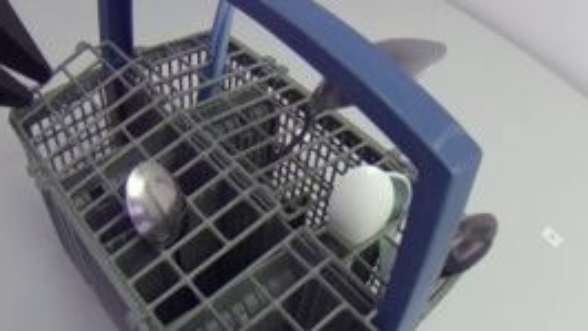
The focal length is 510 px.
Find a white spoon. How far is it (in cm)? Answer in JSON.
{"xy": [362, 203], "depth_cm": 20.3}
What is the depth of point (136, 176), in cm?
18.7
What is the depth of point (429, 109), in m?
0.129
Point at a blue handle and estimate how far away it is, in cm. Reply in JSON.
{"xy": [329, 47], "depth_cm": 13.6}
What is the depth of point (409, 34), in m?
0.572
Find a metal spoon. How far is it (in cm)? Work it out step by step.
Pixel: (151, 196)
Endpoints: (136, 165), (172, 239)
Size in pixels = sqrt((172 - 136)^2 + (239 - 165)^2) = 82 px
Physical size ≈ 3.3 cm
Distance = focal length * physical size / size in pixels = 510 * 3.3 / 82 = 20.5 cm
